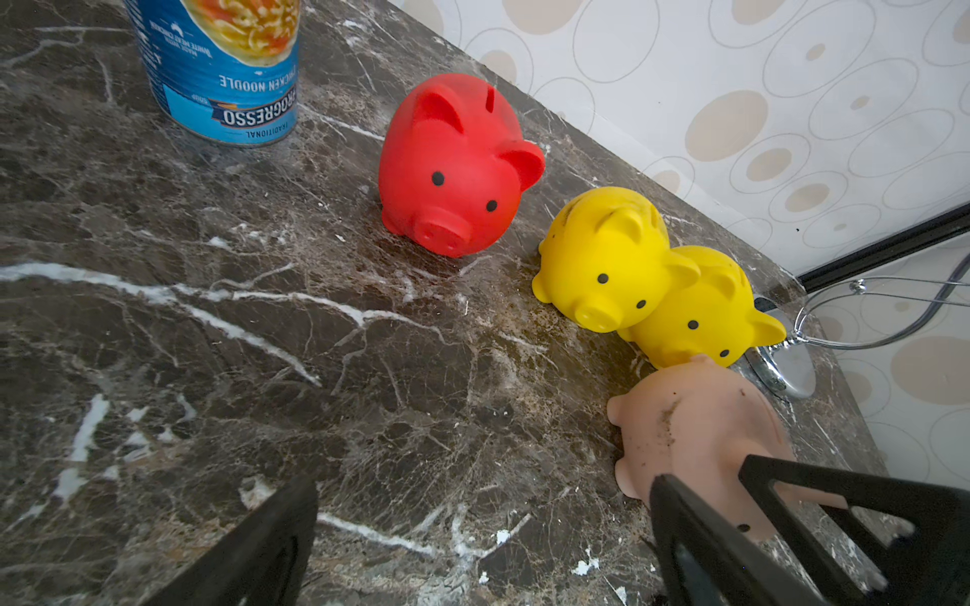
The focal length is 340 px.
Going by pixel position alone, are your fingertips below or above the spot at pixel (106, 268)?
below
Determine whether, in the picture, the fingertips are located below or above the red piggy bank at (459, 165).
below
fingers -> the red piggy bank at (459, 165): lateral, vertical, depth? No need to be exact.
left by 1 cm, up by 7 cm, forward by 15 cm
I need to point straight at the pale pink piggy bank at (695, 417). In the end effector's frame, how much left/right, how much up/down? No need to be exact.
right by 14 cm, down by 8 cm
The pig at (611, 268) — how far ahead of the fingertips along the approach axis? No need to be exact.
16 cm
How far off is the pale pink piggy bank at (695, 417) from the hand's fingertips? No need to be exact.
20 cm
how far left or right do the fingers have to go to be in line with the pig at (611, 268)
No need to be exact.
right by 9 cm
